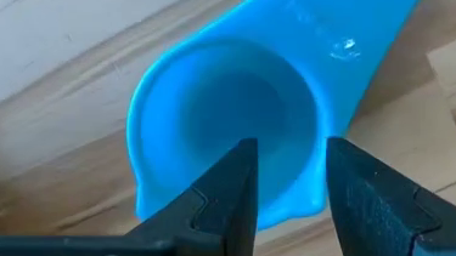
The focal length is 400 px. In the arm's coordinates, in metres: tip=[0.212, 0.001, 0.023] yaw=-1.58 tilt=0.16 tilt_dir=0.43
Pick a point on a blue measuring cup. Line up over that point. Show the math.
Blue measuring cup: at (264, 79)
Where the gripper would land: (295, 134)
Gap right in the picture ≈ -0.011 m
Gap up in the picture ≈ 0.017 m
Picture right, in the arm's axes = (cos(yaw), sin(yaw)) = (cos(-1.58), sin(-1.58)) = (-0.009, -1.000)
Picture up, in the arm's axes = (-sin(yaw), cos(yaw)) = (1.000, -0.009)
Move = gap right × picture right + gap up × picture up = -0.011 × (-0.009, -1.000) + 0.017 × (1.000, -0.009) = (0.017, 0.011) m
Target = tip + move = (0.212, 0.001) + (0.017, 0.011) = (0.229, 0.012) m
Distance to move = √(0.017² + 0.011²) = 0.02025 m
Already lined up (within 0.02 m)? 0.02025 ≥ 0.02, so no
